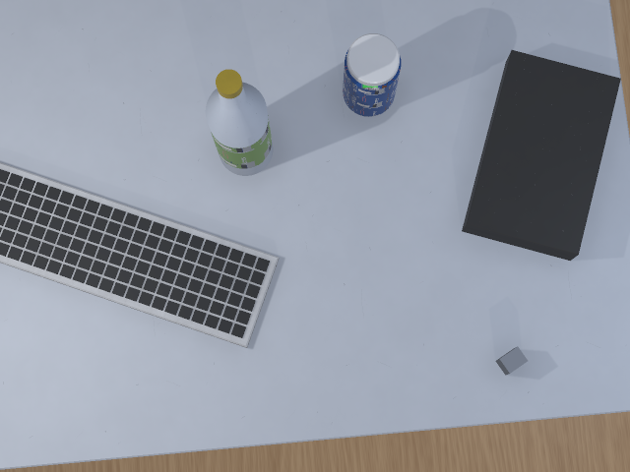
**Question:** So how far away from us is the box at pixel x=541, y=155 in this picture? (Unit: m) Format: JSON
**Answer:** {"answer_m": 1.53}

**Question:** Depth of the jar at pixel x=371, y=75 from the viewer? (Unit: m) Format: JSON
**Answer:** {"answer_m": 1.45}

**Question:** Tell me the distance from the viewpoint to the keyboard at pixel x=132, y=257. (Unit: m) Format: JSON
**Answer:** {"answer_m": 1.55}

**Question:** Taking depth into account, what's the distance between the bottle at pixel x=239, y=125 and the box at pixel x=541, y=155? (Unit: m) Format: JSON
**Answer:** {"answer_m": 0.43}

